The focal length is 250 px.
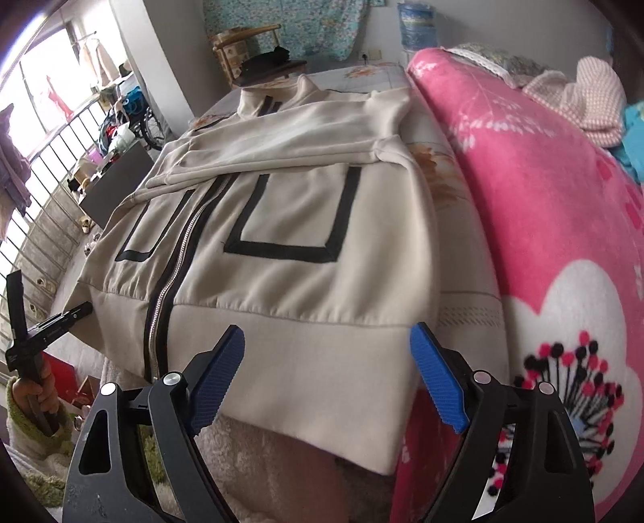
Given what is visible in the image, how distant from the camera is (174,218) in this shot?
0.923 ft

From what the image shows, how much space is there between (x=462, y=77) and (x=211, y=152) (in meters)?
0.492

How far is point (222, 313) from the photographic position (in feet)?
0.602

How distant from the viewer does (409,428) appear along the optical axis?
11.8 cm

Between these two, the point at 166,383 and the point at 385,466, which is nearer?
the point at 166,383

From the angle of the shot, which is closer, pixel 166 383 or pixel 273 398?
pixel 166 383

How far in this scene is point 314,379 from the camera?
144mm

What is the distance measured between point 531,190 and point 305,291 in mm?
221

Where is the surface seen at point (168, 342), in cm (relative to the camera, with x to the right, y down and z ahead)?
(-14.8, 7.1, 18.5)

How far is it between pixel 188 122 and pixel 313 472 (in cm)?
199.2

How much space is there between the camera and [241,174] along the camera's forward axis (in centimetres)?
29.3

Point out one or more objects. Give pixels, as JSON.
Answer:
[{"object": "pink floral blanket", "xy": [543, 225]}]

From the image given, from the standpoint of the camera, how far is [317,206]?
0.231 metres

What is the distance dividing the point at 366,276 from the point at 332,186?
0.384 feet

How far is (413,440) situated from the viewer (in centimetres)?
11.4

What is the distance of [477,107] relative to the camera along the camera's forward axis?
26.1cm

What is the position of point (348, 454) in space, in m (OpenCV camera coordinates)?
(0.011, 0.109, 0.111)

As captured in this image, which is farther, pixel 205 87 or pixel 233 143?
pixel 205 87
